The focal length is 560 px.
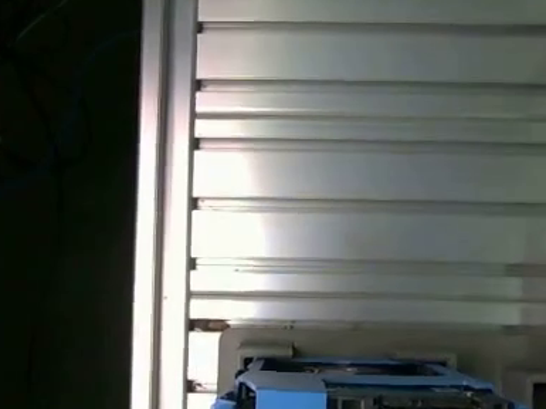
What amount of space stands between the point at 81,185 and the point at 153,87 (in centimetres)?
89.6

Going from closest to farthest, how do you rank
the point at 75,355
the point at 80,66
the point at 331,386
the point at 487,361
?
the point at 331,386 → the point at 487,361 → the point at 75,355 → the point at 80,66

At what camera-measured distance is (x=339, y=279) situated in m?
0.36

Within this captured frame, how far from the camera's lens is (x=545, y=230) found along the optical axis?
360 mm

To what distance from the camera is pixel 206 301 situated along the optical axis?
36.1 centimetres

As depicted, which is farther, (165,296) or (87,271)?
(87,271)

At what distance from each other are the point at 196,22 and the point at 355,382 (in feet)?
0.88

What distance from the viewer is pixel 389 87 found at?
0.38 metres

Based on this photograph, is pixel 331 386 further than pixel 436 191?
No

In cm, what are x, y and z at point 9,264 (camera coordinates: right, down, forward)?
(-56.3, 12.9, 118.9)

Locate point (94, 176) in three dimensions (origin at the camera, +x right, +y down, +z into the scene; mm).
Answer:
(-382, -57, 1215)

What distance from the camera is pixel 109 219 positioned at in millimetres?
1201

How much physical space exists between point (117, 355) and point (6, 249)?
1.081 ft

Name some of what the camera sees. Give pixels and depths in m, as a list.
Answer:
- disk (392, 406): 0.200 m

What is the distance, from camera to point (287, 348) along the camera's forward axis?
1.064 ft

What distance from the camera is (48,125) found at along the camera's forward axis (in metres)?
1.23

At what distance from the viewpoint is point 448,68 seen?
0.38 metres

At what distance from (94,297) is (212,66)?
908 millimetres
